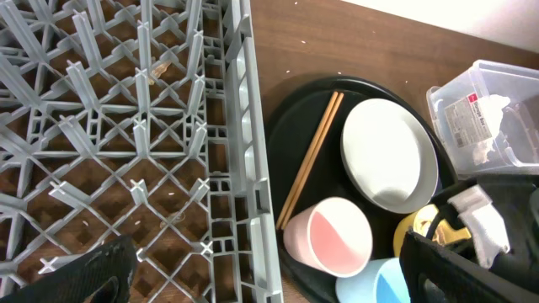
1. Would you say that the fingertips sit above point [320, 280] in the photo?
yes
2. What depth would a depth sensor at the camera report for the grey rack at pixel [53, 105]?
28.5 cm
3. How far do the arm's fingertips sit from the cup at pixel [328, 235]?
23.2 cm
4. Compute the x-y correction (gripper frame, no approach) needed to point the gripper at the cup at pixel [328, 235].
6.7 cm right and 14.9 cm down
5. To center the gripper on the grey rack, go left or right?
left
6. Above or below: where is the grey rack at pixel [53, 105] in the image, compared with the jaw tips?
above
